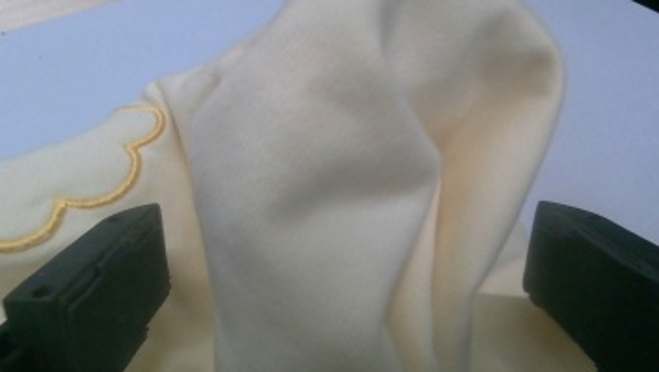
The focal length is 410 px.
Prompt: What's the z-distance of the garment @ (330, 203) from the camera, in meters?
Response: 0.058

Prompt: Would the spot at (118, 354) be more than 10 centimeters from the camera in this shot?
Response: No.

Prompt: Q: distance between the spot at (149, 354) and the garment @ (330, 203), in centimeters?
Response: 7.5

